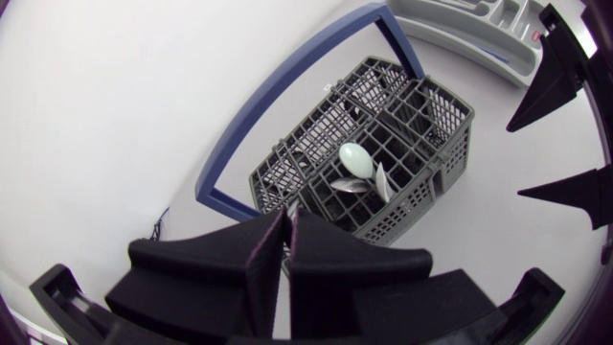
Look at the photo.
Question: Let me know the depth of point 330,18. Measure in mm. Answer in JSON.
Answer: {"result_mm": 585}

Question: Point 325,29 is how far from the camera (mm)? Answer in JSON.
Answer: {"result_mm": 127}

Question: What's the depth to point 215,225 (mm)? Answer in JSON.
Answer: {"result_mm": 485}

Question: How far does point 179,171 lie from the point of view of this shot (mm)? Answer in JSON.
Answer: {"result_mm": 702}

